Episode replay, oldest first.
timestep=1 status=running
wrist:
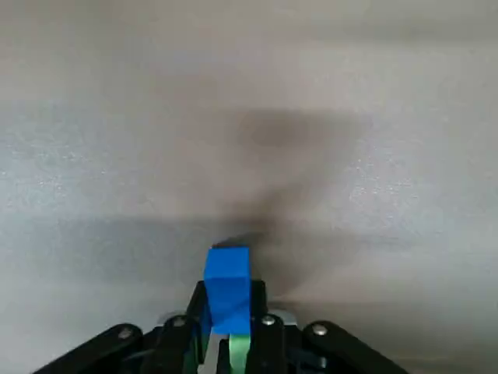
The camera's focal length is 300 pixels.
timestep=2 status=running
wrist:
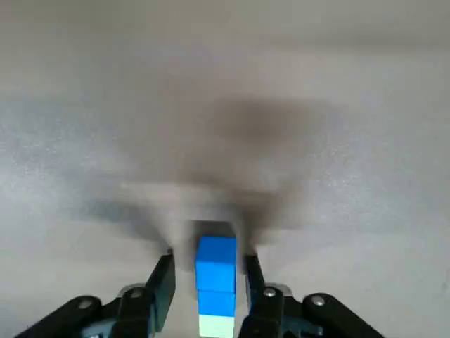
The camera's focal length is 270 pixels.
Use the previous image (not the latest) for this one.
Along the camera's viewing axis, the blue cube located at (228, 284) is 123 millimetres out.
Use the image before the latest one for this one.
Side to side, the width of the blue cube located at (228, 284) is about 18 millimetres.
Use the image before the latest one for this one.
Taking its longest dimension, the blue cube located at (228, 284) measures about 39 millimetres.
